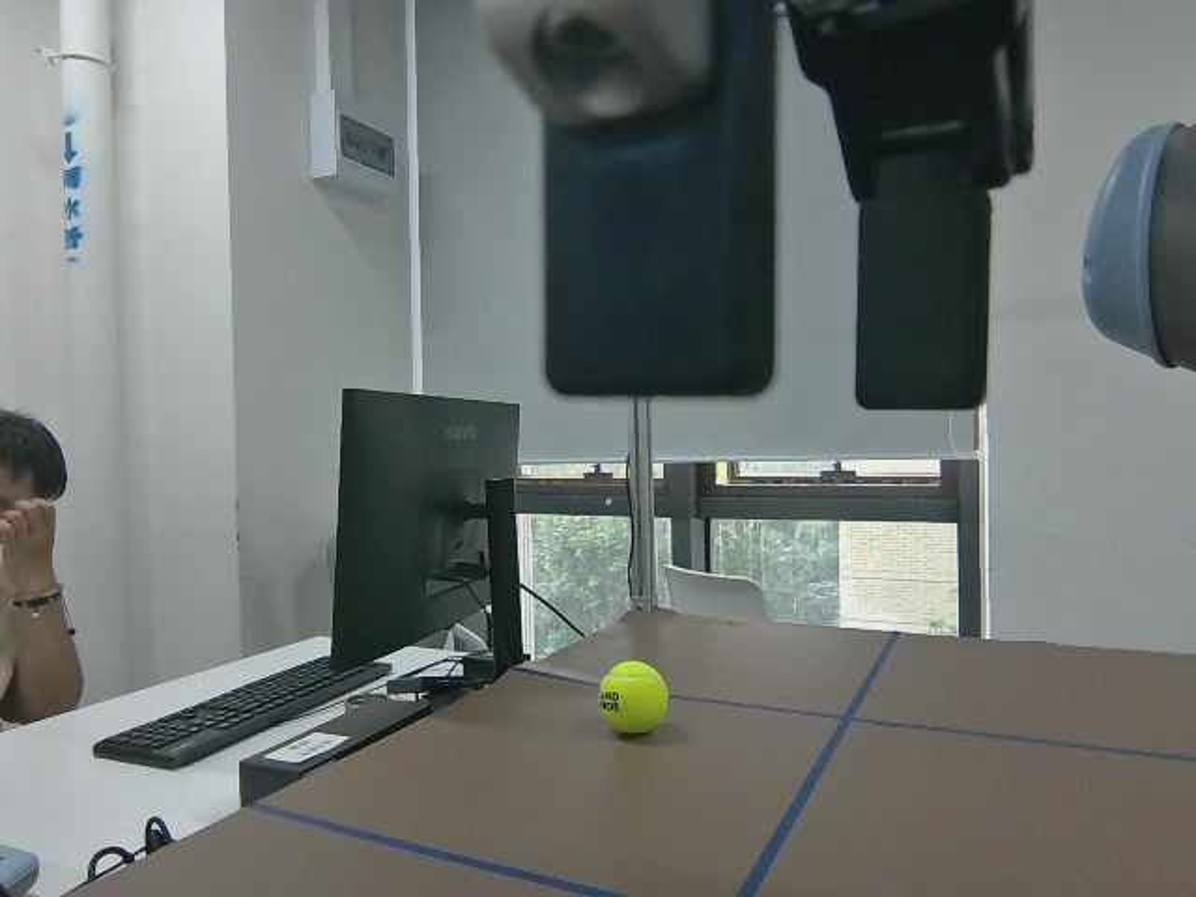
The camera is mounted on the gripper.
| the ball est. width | 6.7 cm |
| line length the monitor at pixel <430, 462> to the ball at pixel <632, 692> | 44.6 cm |
